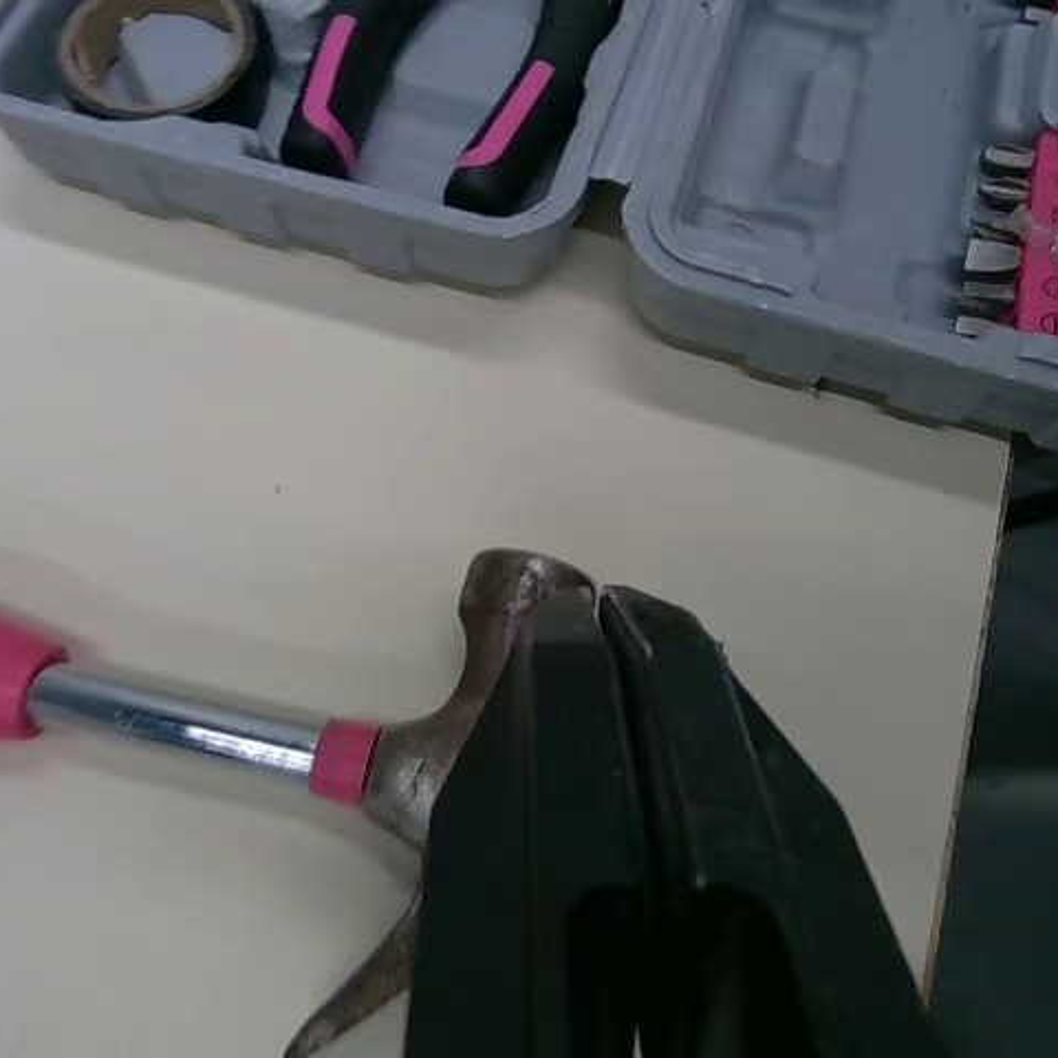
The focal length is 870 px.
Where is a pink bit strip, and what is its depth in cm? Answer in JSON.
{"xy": [527, 93], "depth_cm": 15.5}
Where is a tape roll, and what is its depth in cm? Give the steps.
Position in the image: (234, 100)
Edge pixels: (58, 63), (270, 63)
Size in pixels = 270 − 58 = 212 px
True size ≈ 3.9 cm
Distance from the camera = focal length × true size ÷ size in pixels = 870 × 3.9 ÷ 212 = 16.0 cm
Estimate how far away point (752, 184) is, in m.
0.166
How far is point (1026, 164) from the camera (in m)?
0.157
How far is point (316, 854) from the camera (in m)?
0.129
